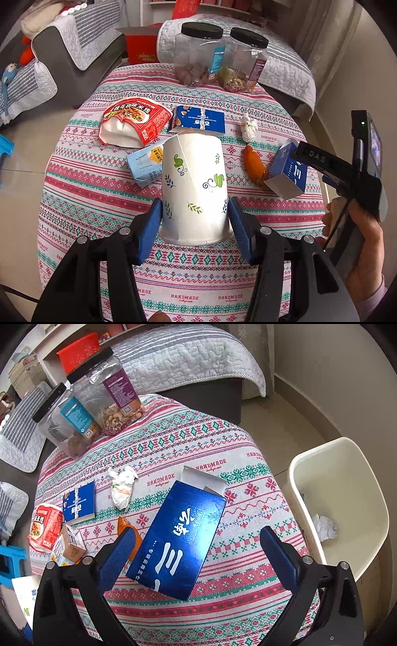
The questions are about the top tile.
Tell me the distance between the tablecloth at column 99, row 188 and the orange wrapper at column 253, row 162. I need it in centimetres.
27.0 cm
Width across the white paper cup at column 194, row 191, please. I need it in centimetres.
4.8 cm
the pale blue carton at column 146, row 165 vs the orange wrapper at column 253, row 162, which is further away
The orange wrapper
